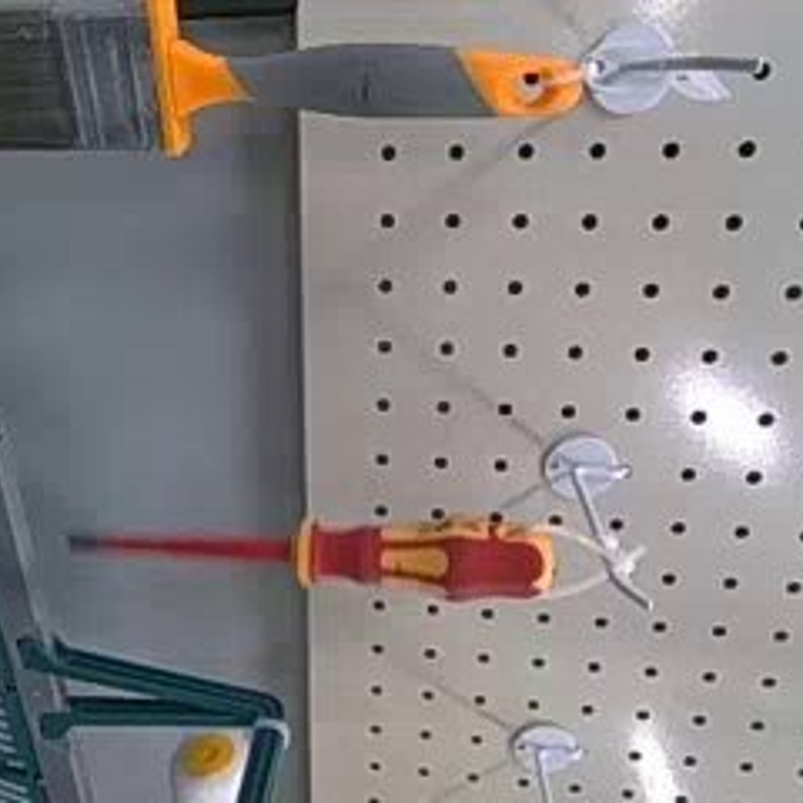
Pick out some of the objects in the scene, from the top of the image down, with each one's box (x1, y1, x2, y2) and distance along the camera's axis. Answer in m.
- metal pegboard hook: [579, 23, 766, 114], 0.280 m
- metal pegboard hook: [542, 435, 652, 612], 0.345 m
- red and yellow screwdriver: [70, 519, 606, 602], 0.282 m
- metal pegboard hook: [509, 723, 586, 803], 0.407 m

